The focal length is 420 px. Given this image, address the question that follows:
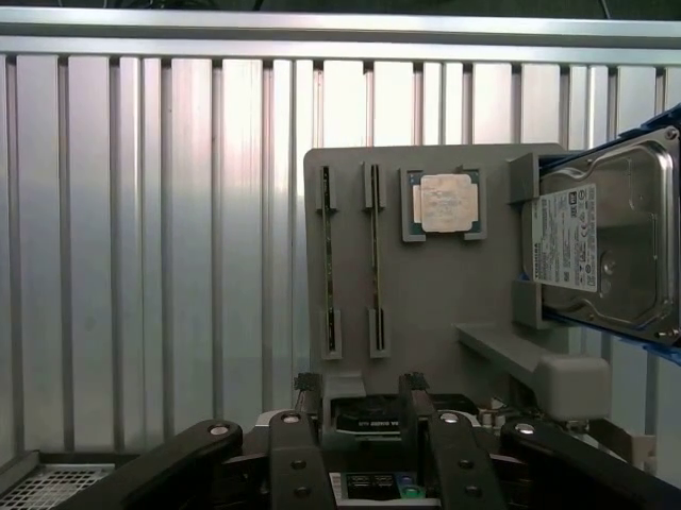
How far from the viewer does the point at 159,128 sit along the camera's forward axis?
0.331 metres

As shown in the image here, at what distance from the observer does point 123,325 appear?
33.2cm

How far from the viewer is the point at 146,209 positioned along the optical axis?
331mm

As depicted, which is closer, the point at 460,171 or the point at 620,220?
the point at 620,220

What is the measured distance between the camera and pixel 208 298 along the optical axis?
1.093ft

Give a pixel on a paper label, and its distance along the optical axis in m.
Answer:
(565, 236), 0.264 m

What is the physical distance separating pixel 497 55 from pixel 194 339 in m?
0.334

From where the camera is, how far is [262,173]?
33.3 cm

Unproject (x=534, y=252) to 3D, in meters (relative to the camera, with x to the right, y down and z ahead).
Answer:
(0.142, -0.006, 0.304)

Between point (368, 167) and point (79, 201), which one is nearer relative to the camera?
point (368, 167)

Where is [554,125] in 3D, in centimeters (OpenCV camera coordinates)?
(17.5, -10.9, 33.7)

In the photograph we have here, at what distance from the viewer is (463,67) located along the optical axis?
13.30 inches

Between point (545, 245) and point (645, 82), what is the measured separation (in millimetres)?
181

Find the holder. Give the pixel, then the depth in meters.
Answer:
(448, 287), 0.328 meters

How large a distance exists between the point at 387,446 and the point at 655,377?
0.232 m

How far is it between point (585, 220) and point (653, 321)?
0.229ft

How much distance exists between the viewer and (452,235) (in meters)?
0.326

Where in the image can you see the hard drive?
(627, 214)

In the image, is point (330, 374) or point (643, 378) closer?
point (330, 374)

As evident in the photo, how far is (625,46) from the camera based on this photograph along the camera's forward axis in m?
0.341
